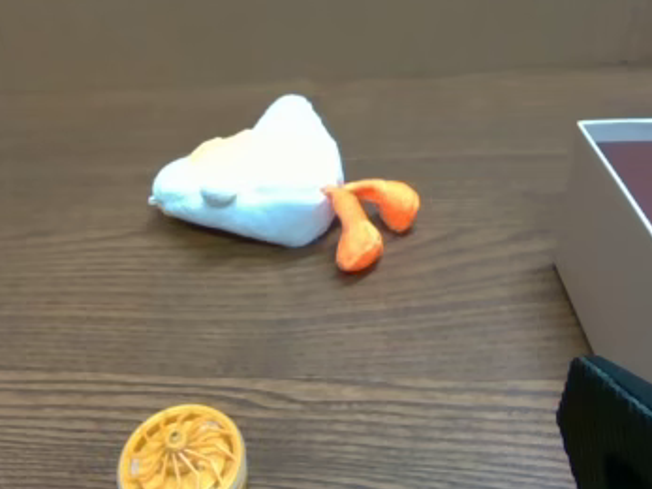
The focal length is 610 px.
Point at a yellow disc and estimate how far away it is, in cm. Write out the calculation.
Location: (185, 448)
Endpoints: (124, 450), (243, 450)
Span in the image = 243 - 124 = 119 px
Actual span ≈ 4.9 cm
Distance = focal length × actual span / span in the image = 610 × 4.9 / 119 = 25.1 cm
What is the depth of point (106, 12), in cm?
60.8
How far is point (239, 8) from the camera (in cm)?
59.0
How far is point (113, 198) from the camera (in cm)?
46.1
